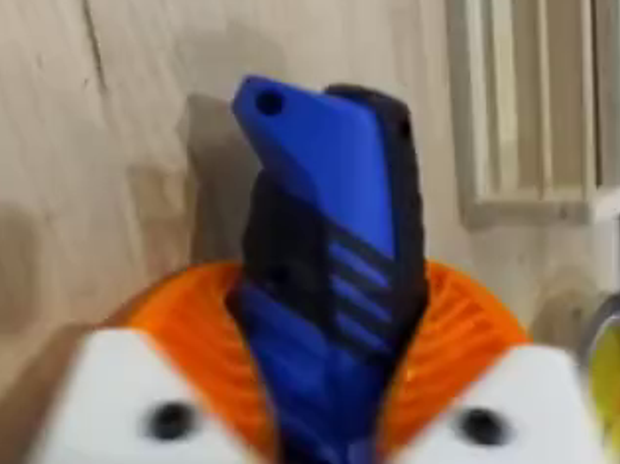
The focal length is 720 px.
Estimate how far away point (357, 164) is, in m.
0.171
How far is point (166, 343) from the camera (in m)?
0.154
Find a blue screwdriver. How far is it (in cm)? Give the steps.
Location: (327, 268)
Opposite edges: (237, 285), (426, 288)
Apparent size = sqrt((426 - 237)^2 + (288 - 285)^2) = 189 px
Physical size: about 4.6 cm
Depth = focal length * physical size / apparent size = 720 * 4.6 / 189 = 17.5 cm
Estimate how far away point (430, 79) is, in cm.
27.3
